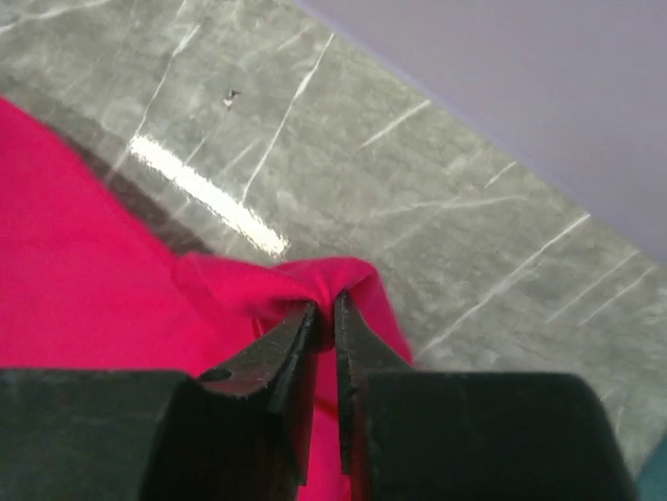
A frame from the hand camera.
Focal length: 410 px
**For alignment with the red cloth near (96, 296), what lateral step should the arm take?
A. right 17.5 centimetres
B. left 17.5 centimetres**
B. left 17.5 centimetres

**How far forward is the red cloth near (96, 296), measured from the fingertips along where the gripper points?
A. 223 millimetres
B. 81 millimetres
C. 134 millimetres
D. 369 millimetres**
B. 81 millimetres

